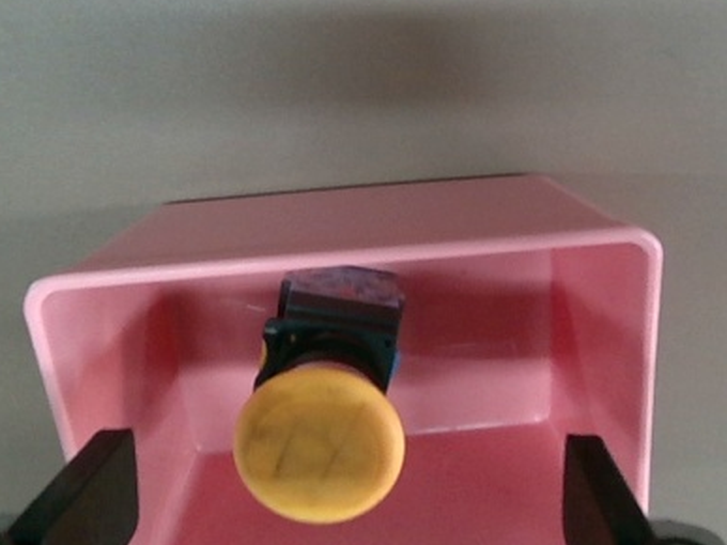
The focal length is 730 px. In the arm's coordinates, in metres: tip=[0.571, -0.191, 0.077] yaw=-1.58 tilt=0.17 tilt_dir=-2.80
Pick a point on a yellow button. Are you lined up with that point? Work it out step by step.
Yellow button: at (318, 438)
Spot straight below the gripper: (357, 451)
Offset right in the picture ≈ -0.009 m
Offset up in the picture ≈ 0.004 m
Picture right, in the arm's axes = (cos(yaw), sin(yaw)) = (cos(-1.58), sin(-1.58)) = (-0.009, -1.000)
Picture up, in the arm's axes = (-sin(yaw), cos(yaw)) = (1.000, -0.009)
Move = offset right * picture right + offset up * picture up = -0.009 * (-0.009, -1.000) + 0.004 * (1.000, -0.009) = (0.004, 0.009) m
Goal = tip + move = (0.571, -0.191) + (0.004, 0.009) = (0.575, -0.182) m
Distance to move = sqrt(0.004^2 + 0.009^2) = 0.010 m
Lined up (within 0.02 m)? 0.010 < 0.02, so yes
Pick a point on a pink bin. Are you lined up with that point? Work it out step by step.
Pink bin: at (526, 333)
Spot straight below the gripper: (357, 451)
Offset right in the picture ≈ 0.059 m
Offset up in the picture ≈ -0.016 m, after correcting for the viewing angle (in raw pixels, the point is above the landing spot)
Picture right, in the arm's axes = (cos(yaw), sin(yaw)) = (cos(-1.58), sin(-1.58)) = (-0.009, -1.000)
Picture up, in the arm's axes = (-sin(yaw), cos(yaw)) = (1.000, -0.009)
Move = offset right * picture right + offset up * picture up = 0.059 * (-0.009, -1.000) + (-0.016) * (1.000, -0.009) = (-0.017, -0.059) m
Goal = tip + move = (0.571, -0.191) + (-0.017, -0.059) = (0.554, -0.250) m
Distance to move = sqrt((-0.017)^2 + (-0.059)^2) = 0.061 m
Lined up (within 0.02 m)? 0.061 >= 0.02, so no
